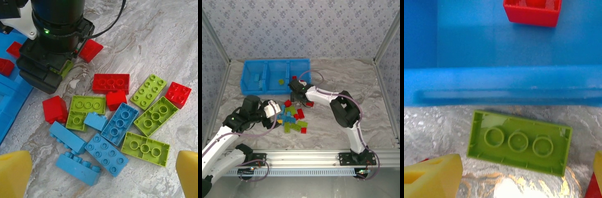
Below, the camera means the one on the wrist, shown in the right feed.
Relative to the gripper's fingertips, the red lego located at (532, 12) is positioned 0.1in to the right, 3.1in up and 1.4in forward.
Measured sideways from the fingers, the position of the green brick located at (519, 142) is 0.2in to the left.
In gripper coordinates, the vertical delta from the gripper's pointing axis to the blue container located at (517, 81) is 2.1in up.
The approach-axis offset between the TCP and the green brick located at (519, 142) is 0.6in.
